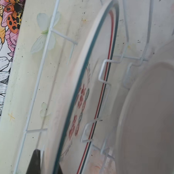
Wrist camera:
Under 11 cm from the camera, pixel x=51, y=141?
A: Yes B: No
Answer: A
Quick check: how far is pixel x=51, y=141 from pixel x=84, y=173?
A: 44 cm B: 23 cm
Answer: B
Find the distance between pixel x=55, y=167 and the camera.
A: 3 cm B: 6 cm
Answer: B
Tell me: pixel x=1, y=161 or pixel x=88, y=156, which is nearer the camera?
A: pixel x=1, y=161 B: pixel x=88, y=156
Answer: B
From the camera's viewpoint, is pixel x=20, y=3 closer in than pixel x=84, y=173?
A: Yes B: No
Answer: B
In this photo, does pixel x=60, y=172 lie less than 3.9 cm from the point the shot was taken from?
A: No B: Yes
Answer: A
